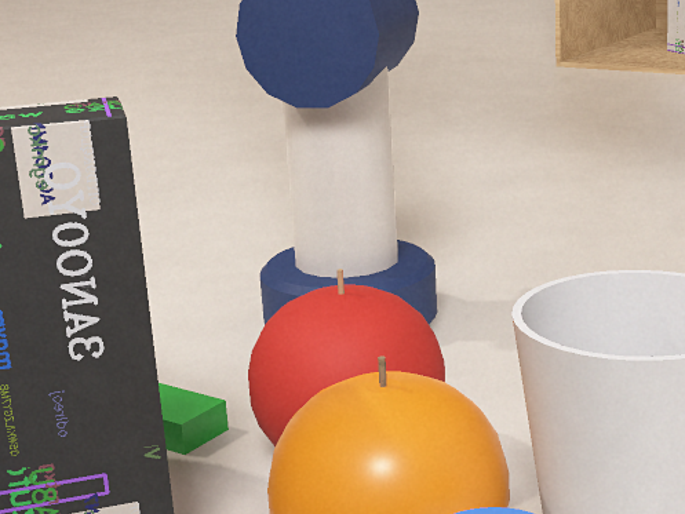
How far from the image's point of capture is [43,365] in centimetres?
42.1

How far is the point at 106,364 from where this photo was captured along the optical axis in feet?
1.397

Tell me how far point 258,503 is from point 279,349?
2.52 inches

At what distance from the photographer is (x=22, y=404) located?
1.388 ft

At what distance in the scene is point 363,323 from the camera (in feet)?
1.630

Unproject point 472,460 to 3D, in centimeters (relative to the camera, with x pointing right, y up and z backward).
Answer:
(4.2, -6.6, -40.5)

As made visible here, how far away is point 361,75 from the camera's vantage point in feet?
1.998

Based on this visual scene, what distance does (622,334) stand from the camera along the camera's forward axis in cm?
44.2

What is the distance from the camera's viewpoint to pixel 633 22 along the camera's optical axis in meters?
1.576

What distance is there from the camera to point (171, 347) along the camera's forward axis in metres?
0.677

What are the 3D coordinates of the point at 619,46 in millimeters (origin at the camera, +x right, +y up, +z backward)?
(338, 258, -1510)
